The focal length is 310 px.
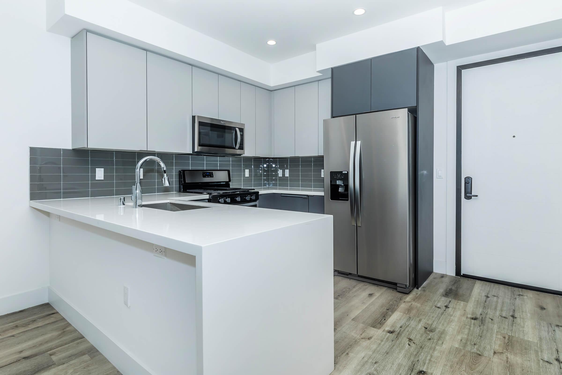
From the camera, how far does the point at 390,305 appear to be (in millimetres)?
2520

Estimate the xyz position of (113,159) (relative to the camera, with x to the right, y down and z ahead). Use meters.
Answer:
(-1.61, -0.27, 2.94)

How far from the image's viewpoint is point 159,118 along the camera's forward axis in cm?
294

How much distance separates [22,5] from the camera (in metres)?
2.41

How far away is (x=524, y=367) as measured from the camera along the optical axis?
1708mm

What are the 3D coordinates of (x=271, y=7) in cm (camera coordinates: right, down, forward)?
(-9, -156, 266)

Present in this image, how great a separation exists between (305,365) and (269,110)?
3.43m

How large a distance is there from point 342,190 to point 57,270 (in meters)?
2.60

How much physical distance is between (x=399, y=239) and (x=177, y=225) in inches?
84.0

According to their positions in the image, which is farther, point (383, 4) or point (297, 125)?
point (297, 125)

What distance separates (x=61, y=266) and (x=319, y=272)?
2.13 m

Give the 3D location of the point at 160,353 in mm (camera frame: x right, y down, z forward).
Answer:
(-555, 768, 1417)

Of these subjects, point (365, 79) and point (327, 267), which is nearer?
point (327, 267)

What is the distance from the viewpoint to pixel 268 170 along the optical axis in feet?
15.5

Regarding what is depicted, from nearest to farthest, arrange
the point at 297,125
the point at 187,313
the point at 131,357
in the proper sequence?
1. the point at 187,313
2. the point at 131,357
3. the point at 297,125

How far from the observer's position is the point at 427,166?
310 centimetres

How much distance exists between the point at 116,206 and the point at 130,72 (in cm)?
132

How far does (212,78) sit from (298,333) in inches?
115

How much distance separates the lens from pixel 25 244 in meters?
2.51

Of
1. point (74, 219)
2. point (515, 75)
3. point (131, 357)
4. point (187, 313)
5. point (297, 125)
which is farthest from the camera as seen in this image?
point (297, 125)

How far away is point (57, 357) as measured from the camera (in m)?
1.83

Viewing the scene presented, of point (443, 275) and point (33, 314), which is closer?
point (33, 314)

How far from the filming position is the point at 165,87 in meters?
2.99
